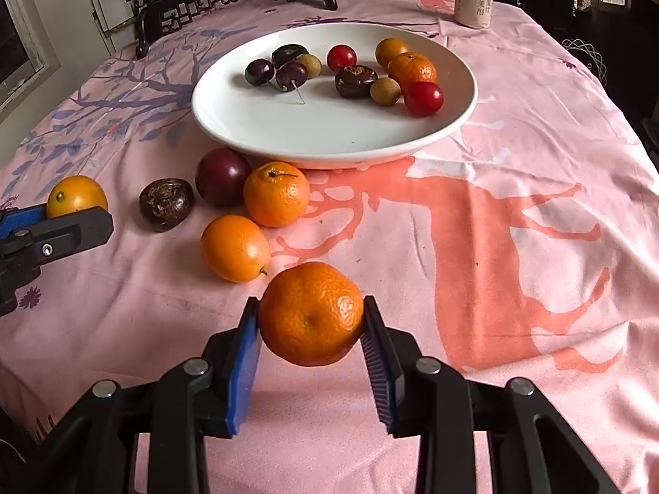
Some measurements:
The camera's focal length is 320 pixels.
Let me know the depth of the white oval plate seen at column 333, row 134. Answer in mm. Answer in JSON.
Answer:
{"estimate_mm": 243}
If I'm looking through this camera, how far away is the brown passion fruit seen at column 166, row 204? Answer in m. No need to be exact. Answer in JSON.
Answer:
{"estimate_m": 0.20}
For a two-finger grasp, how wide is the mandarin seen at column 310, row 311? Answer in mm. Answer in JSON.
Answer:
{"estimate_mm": 36}
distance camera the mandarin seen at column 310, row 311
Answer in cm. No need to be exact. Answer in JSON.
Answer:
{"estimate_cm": 10}
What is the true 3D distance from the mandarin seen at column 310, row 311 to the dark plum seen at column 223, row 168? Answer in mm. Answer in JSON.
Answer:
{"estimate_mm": 129}
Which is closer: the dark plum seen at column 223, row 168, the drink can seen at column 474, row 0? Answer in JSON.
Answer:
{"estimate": "dark plum"}
